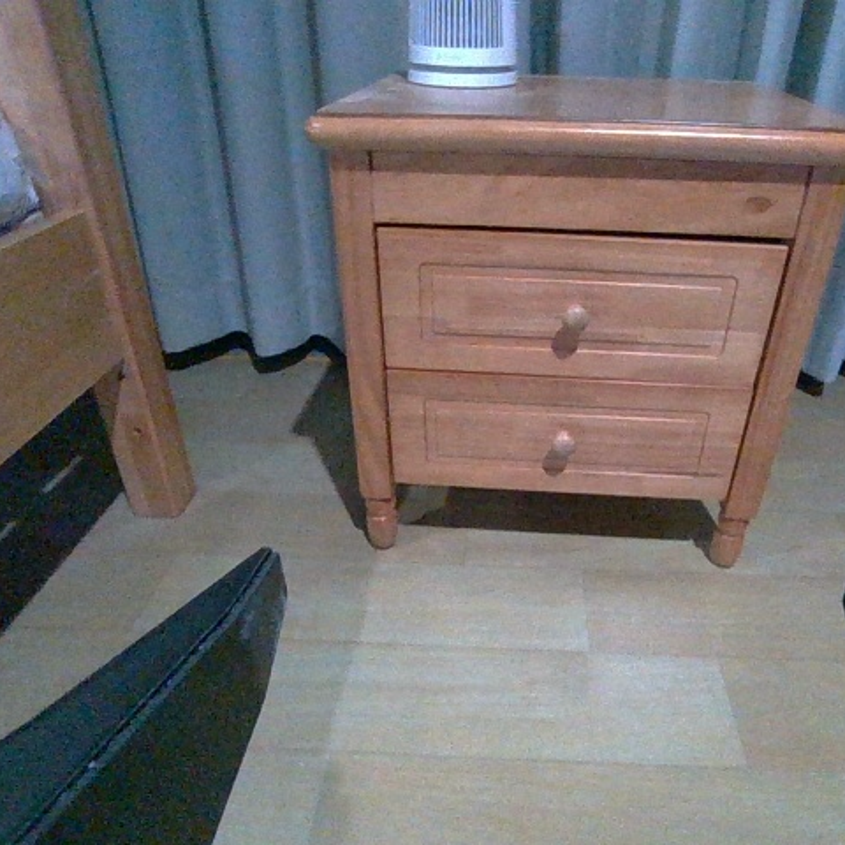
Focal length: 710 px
[request] Does a 30 cm opening suffice to grasp the drawer at (525,303) across its width? Yes or no?
[reply] yes
[request] how long is the thing, the drawer at (525,303)
(Unit: cm) Number only.
[reply] 35.6
[request] Measure the straight-line distance from the drawer at (525,303) to the round wooden knob at (576,317). (Unit: cm) Number only.
[reply] 4.9
[request] how far away is the round wooden knob at (576,317) from the camera in this shot
(Unit: cm) Number only.
[reply] 64.6
[request] Give me the range from the camera to the drawer at (525,303). (Unit: cm) Number only.
[reply] 64.4
